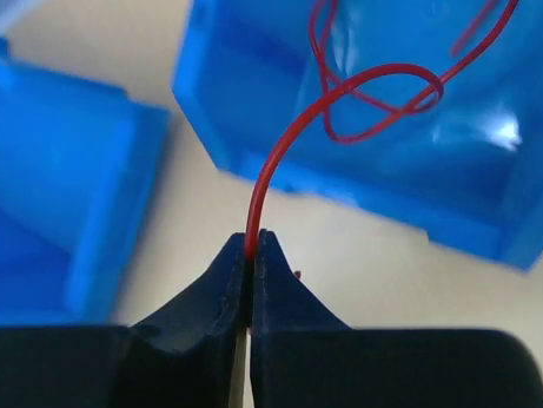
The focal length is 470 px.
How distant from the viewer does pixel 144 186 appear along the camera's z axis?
0.304 metres

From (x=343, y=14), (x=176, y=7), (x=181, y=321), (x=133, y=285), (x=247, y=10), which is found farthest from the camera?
(x=133, y=285)

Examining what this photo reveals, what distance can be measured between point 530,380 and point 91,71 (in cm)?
35.6

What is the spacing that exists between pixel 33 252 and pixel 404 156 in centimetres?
26.5

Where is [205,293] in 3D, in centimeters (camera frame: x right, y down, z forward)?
(-1.3, 1.8, 9.5)

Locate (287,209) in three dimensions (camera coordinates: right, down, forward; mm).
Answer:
(10, 3, 285)

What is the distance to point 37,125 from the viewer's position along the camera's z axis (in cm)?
35.4

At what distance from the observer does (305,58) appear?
0.269 metres

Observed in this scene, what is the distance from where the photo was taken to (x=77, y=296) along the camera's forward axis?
288 mm

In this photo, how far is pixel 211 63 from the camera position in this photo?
189 millimetres

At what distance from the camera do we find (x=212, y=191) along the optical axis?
30.4 centimetres

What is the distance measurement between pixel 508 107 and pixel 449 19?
2.18 inches

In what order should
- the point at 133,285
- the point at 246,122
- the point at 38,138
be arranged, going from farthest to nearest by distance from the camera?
the point at 38,138 → the point at 133,285 → the point at 246,122

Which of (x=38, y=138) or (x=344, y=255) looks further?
(x=38, y=138)

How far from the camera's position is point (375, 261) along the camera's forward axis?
0.267m

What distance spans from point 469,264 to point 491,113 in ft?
0.261

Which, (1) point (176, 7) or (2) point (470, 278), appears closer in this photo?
(2) point (470, 278)

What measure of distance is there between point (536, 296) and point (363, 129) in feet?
0.407

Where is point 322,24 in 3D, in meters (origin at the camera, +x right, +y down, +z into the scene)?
(0.029, -0.103, 0.262)

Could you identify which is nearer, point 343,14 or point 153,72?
point 343,14

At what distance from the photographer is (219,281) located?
10.1 cm

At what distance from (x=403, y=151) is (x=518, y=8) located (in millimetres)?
90

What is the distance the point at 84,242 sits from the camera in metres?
0.283
